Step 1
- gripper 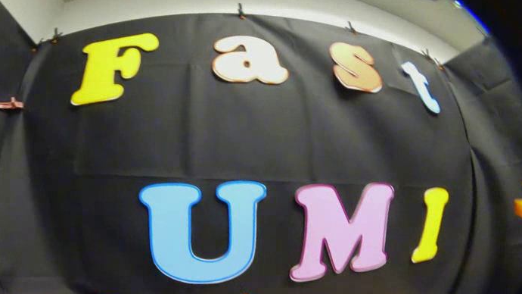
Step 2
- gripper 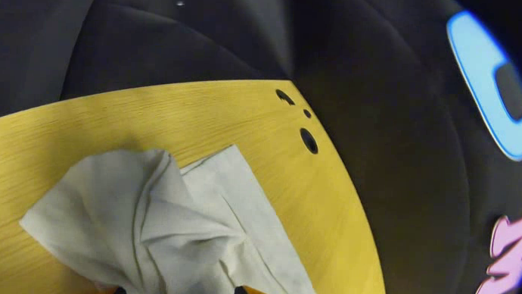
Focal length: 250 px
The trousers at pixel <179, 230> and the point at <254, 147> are 16.9 cm apart.
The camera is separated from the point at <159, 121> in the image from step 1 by 56.6 cm.
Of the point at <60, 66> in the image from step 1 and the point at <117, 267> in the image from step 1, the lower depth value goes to the point at <117, 267> in the image from step 1.
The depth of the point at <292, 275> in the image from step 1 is 53.1 cm.
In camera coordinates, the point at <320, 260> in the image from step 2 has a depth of 30.7 cm.
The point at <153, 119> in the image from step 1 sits 56.6 cm from the camera.
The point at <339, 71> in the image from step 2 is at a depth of 49.1 cm.
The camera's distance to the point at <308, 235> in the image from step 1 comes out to 56.8 cm.
